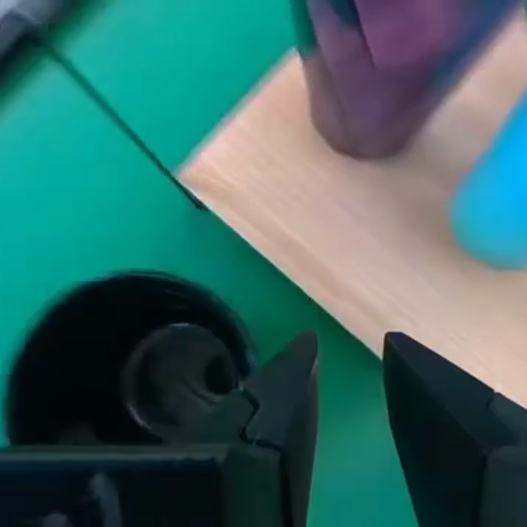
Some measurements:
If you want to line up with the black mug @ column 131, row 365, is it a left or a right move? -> Left
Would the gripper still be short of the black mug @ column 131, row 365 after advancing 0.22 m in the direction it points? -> No
